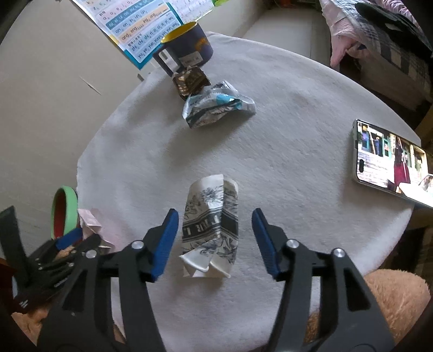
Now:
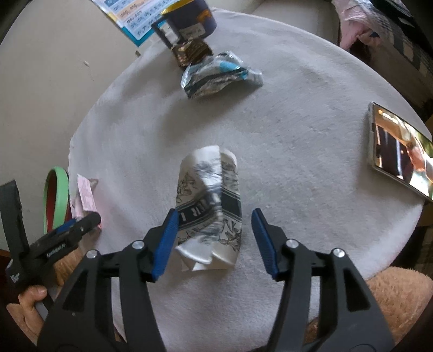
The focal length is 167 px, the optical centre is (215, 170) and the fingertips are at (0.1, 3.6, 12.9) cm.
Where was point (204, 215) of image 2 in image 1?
[206, 232]
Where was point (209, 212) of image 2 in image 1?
[210, 230]
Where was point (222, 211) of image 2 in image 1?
[221, 230]
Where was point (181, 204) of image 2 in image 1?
[188, 220]
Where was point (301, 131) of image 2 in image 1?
[290, 154]
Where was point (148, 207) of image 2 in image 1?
[155, 222]
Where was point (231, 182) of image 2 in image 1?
[231, 206]
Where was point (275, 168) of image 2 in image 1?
[268, 189]
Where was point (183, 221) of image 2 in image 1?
[188, 235]
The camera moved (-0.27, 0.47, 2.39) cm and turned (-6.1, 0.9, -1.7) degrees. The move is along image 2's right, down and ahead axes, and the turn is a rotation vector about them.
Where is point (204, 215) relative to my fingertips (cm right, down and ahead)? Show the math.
Same point in image 1: (206, 232)
Lens distortion: small
With the camera's turn undone = (206, 232) rotated by (6.1, -0.9, 1.7) degrees = (202, 212)
Disparity in y = 212 − 215 = -3 px, too small to triangulate
Estimated depth ≈ 11.2 cm
Right of the camera = (x − centre x) × depth / focal length = (204 − 215) × 11.2 / 167 = -0.7 cm
Down from the camera = (y − centre y) × depth / focal length = (215 − 170) × 11.2 / 167 = 3.0 cm
Offset = (right, down, depth) − fingertips = (-0.7, 3.0, 11.2) − (0.1, 3.6, 12.9) = (-0.8, -0.6, -1.7) cm
Between the fingers? yes
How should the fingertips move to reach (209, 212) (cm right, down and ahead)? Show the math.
Same point in image 1: (210, 230)
Lens distortion: small
With the camera's turn undone = (210, 230) rotated by (6.1, -0.9, 1.7) degrees = (206, 210)
Disparity in x = 206 − 209 = -3 px, too small to triangulate
Estimated depth ≈ 11.1 cm
Right of the camera = (x − centre x) × depth / focal length = (209 − 215) × 11.1 / 167 = -0.4 cm
Down from the camera = (y − centre y) × depth / focal length = (212 − 170) × 11.1 / 167 = 2.8 cm
Offset = (right, down, depth) − fingertips = (-0.4, 2.8, 11.1) − (0.1, 3.6, 12.9) = (-0.5, -0.8, -1.8) cm
Between the fingers? maybe
